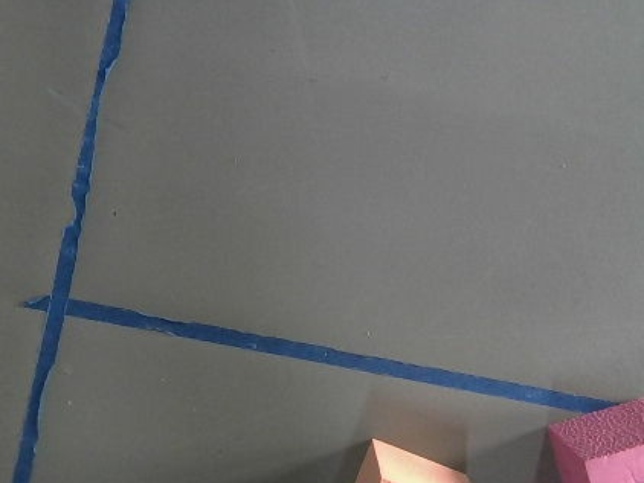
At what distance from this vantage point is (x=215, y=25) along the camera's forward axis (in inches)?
15.84

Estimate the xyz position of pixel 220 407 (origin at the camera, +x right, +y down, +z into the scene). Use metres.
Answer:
(-0.058, 0.096, 0.411)

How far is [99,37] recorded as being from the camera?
40.2cm

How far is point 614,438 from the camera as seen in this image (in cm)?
37.0

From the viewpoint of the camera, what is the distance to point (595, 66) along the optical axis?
15.92 inches

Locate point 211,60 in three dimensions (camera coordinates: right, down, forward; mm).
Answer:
(-63, -104, 403)

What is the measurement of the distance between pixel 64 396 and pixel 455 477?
22.6 cm

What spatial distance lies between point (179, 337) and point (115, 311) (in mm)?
39

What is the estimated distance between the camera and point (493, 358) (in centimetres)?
41.1

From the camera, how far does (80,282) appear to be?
16.07 inches

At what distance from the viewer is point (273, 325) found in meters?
0.41

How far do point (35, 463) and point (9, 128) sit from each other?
0.626 feet

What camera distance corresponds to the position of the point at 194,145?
40.5 centimetres

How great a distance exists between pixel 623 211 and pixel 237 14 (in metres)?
0.25

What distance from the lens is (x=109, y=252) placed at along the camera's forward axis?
40.8 cm

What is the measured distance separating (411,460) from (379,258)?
0.12 m

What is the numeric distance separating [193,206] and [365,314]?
0.384ft

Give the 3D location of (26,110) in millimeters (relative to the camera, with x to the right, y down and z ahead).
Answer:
(-166, -74, 404)
